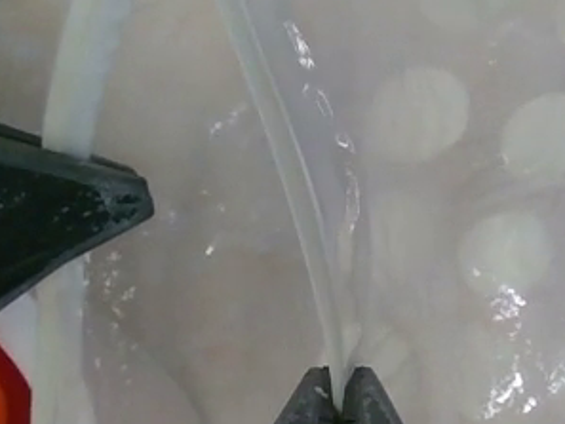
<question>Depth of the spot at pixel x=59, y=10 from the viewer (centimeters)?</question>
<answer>Approx. 47.3 centimetres.</answer>
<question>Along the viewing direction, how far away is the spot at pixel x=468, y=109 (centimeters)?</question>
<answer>Approx. 38.8 centimetres.</answer>
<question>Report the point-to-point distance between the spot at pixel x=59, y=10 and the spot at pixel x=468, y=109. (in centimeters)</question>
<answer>Approx. 23.5 centimetres.</answer>
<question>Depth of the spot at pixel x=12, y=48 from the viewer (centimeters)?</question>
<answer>Approx. 48.0 centimetres.</answer>
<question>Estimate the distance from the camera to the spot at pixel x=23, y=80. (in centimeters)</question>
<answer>Approx. 47.4 centimetres.</answer>
